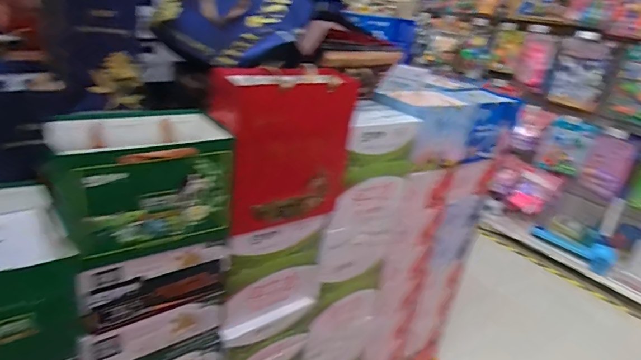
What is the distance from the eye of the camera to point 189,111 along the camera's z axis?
0.877m

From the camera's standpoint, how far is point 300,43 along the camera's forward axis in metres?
1.006

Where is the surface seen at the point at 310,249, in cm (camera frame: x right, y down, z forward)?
(-2.5, 17.1, 104.6)

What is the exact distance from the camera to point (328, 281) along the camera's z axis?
1142mm

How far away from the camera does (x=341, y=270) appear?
116.1 cm

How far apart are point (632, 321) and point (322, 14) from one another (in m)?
2.282

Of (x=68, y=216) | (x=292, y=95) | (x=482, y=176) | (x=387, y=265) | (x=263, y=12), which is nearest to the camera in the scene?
(x=68, y=216)

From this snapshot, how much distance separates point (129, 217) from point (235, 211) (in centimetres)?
20.0

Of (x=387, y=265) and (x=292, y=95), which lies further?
(x=387, y=265)

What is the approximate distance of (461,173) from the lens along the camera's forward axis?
140.7 centimetres

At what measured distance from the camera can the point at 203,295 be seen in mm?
885

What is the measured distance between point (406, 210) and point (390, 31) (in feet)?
2.395

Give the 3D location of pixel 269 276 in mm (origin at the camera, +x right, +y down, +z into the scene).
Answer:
(-119, 225, 992)

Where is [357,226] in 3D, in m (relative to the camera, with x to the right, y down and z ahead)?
(0.098, 0.123, 1.134)

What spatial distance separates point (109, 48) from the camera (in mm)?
866

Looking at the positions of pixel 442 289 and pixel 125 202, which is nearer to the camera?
pixel 125 202

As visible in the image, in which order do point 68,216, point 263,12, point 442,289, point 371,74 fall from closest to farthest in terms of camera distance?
point 68,216
point 263,12
point 371,74
point 442,289

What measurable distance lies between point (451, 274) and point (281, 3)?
3.885 ft

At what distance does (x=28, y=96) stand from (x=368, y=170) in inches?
28.53

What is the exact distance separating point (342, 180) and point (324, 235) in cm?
14.9

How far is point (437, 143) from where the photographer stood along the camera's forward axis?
1250mm

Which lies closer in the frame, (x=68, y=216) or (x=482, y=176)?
(x=68, y=216)

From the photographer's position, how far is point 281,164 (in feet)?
2.808
